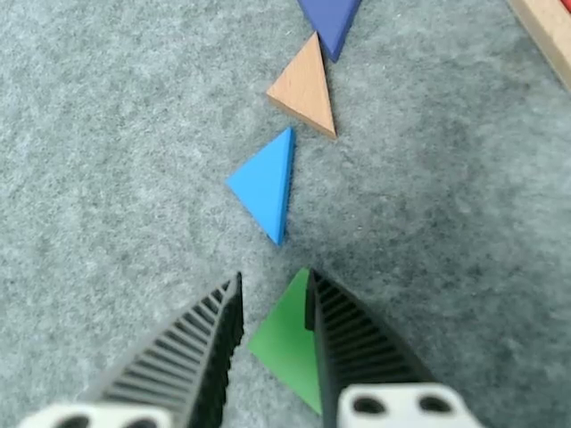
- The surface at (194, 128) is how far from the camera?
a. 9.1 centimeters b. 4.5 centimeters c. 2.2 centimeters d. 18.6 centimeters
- d
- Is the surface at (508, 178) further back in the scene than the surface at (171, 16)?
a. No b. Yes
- a
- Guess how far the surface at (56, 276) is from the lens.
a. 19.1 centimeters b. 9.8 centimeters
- a
